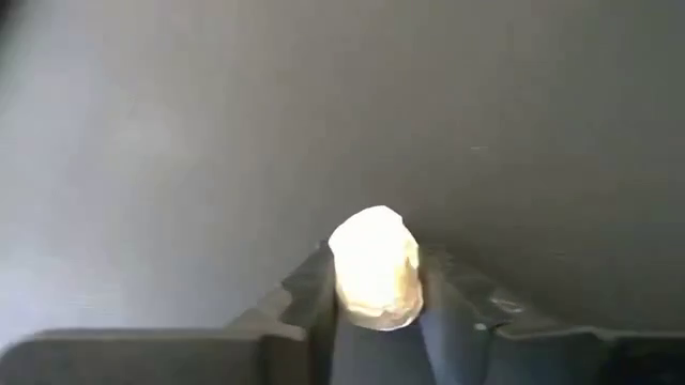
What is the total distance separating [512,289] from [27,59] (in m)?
0.213

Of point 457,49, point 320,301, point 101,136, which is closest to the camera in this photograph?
point 320,301

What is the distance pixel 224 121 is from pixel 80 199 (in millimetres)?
67

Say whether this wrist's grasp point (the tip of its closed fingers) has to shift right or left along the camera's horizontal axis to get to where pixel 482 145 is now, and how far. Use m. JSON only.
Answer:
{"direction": "right", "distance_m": 0.026}

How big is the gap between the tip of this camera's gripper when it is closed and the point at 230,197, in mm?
50

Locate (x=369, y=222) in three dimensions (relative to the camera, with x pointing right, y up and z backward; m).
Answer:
(0.006, -0.007, -0.090)

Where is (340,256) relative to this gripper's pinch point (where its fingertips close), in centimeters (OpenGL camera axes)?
(-1.1, 0.4, 2.0)

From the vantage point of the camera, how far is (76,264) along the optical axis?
0.125m

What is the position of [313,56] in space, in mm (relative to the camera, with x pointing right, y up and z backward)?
(-10, 44, -110)

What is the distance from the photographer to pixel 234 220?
0.356 feet

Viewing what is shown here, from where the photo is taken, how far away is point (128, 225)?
121 mm

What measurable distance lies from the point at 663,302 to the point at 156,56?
0.169m

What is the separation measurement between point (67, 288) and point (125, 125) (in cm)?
6.3

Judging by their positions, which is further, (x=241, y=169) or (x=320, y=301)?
(x=241, y=169)

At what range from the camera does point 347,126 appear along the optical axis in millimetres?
102

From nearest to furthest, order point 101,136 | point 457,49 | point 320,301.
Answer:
point 320,301
point 457,49
point 101,136

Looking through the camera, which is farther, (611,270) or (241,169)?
(241,169)

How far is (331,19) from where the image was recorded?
110 millimetres

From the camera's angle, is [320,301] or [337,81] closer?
[320,301]

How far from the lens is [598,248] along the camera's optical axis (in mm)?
79

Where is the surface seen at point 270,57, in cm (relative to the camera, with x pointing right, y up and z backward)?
(-2.5, 4.6, -11.5)

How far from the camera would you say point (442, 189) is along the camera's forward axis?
9.1cm

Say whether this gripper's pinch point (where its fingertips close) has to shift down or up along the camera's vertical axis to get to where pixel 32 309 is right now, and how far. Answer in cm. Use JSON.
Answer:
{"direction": "down", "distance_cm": 2.3}

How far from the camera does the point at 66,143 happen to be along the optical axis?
0.451 ft

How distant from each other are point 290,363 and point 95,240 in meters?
0.112

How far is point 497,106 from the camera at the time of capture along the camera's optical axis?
9.1cm

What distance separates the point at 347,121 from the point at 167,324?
3.37 inches
